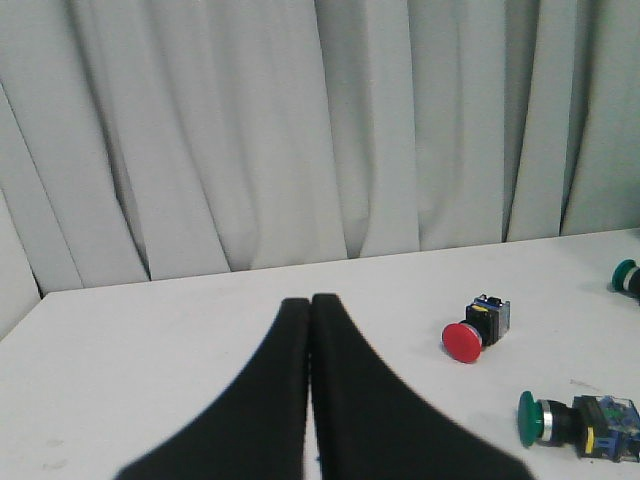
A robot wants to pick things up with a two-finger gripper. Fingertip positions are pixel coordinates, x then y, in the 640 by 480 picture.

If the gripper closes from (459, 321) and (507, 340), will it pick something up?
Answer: Yes

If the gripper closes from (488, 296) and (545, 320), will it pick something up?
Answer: No

